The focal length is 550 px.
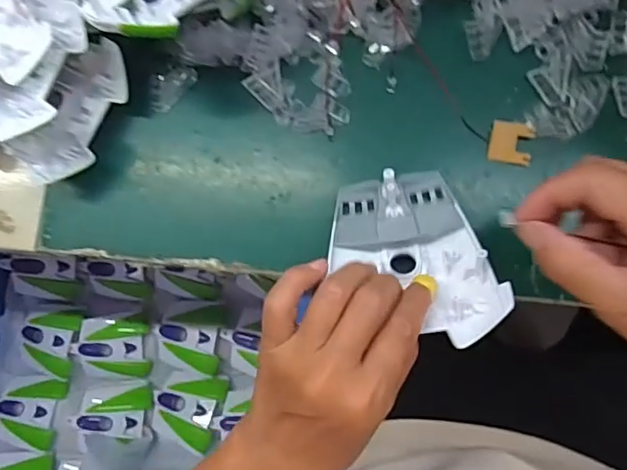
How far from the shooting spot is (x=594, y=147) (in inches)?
13.66

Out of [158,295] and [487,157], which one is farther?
[158,295]

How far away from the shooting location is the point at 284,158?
0.37 m

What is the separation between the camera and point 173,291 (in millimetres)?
743

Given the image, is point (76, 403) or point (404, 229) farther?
point (76, 403)

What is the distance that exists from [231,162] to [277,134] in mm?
37

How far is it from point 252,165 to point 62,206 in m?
0.14

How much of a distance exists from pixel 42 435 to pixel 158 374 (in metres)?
0.17

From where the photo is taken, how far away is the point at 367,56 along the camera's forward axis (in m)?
0.37

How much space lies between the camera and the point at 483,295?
1.000ft

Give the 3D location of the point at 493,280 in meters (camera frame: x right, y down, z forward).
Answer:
(0.100, 0.025, 0.304)

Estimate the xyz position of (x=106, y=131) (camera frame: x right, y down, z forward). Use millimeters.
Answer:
(-144, -73, 379)

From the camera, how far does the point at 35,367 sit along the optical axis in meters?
0.77

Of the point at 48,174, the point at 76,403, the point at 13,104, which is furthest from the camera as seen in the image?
the point at 76,403

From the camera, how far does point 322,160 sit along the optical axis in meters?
0.37

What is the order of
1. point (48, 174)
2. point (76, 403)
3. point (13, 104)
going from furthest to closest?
point (76, 403) → point (48, 174) → point (13, 104)

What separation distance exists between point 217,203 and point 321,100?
3.95 inches

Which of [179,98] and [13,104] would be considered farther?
[179,98]

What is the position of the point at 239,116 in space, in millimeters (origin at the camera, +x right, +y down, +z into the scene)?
(-52, -83, 377)

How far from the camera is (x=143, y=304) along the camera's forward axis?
2.511 feet

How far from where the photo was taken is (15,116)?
32.9 cm

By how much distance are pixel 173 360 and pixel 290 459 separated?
0.49m

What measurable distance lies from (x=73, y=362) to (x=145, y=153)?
474 millimetres
